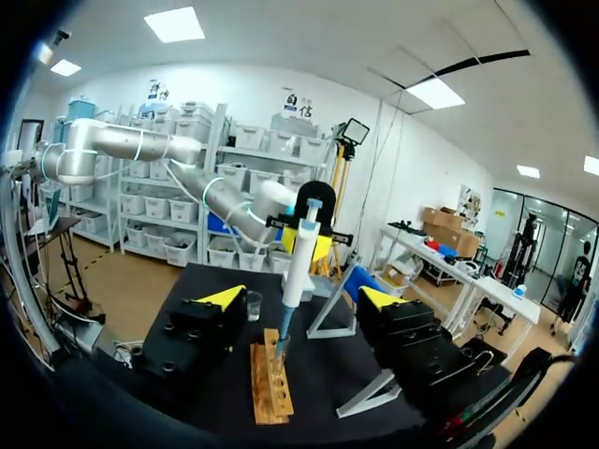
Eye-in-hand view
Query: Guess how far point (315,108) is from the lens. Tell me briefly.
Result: The estimated depth of point (315,108) from the camera is 2.29 metres.
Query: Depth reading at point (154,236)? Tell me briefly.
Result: The estimated depth of point (154,236) from the camera is 1.72 metres.
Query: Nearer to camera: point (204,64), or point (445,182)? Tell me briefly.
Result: Of point (204,64) and point (445,182), nearest the camera position is point (204,64).
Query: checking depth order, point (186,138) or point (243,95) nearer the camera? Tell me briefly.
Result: Looking at point (186,138) and point (243,95), the camera sits closer to point (186,138).
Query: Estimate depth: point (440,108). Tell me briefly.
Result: Point (440,108) appears at a camera distance of 1.98 metres.
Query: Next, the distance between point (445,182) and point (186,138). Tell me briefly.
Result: As the crow flies, point (445,182) to point (186,138) is 4.07 metres.
